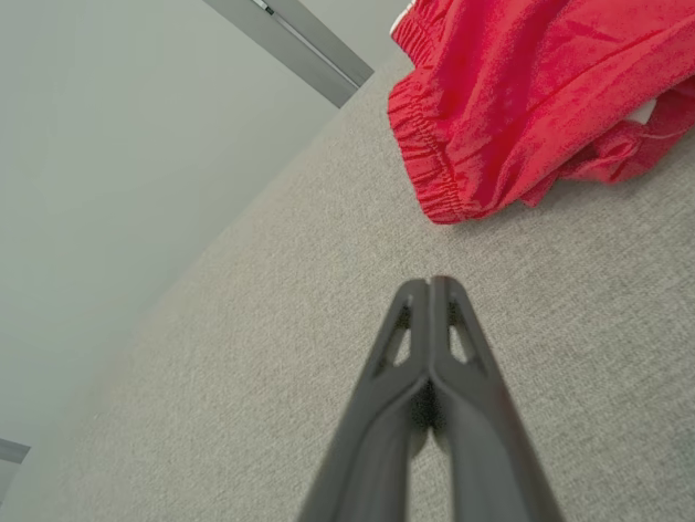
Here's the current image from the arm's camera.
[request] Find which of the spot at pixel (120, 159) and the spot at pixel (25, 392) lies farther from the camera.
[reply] spot at pixel (25, 392)
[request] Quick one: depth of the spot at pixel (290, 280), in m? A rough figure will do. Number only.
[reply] 0.32
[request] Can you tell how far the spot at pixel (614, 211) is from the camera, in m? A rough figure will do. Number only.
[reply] 0.18
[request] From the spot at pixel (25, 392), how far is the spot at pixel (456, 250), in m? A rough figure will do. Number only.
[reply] 0.92
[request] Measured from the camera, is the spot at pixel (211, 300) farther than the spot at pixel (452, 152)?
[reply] Yes
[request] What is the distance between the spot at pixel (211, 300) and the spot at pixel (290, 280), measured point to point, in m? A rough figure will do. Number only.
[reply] 0.10
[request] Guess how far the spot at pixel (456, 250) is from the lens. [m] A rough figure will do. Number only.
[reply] 0.22
